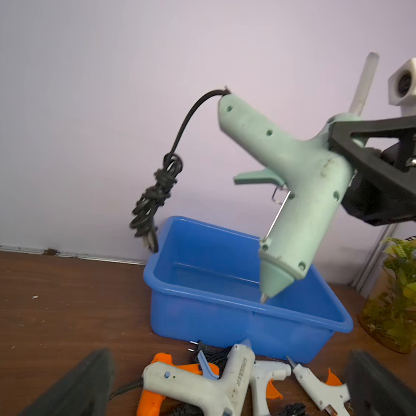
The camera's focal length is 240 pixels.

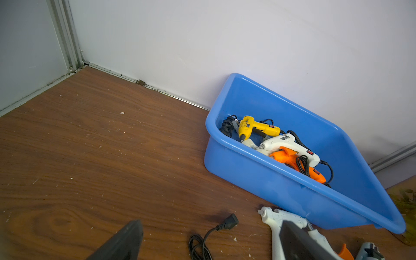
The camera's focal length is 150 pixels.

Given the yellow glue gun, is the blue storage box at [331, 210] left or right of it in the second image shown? right
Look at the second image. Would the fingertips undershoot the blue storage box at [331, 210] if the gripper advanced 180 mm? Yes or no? no
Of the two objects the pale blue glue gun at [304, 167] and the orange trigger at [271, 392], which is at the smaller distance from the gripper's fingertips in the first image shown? the pale blue glue gun
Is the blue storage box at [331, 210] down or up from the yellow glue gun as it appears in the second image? down
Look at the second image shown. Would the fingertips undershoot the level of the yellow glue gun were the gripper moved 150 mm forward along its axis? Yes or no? yes
